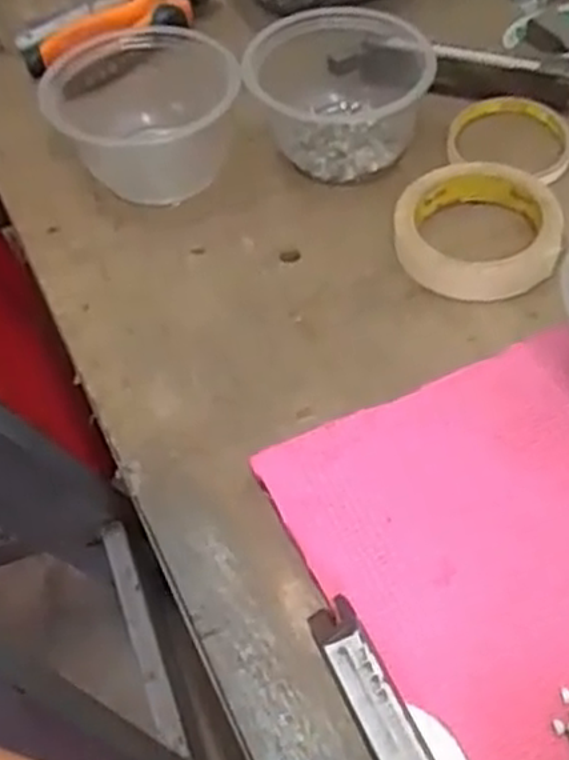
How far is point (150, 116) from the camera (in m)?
0.547
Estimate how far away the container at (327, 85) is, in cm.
59.1
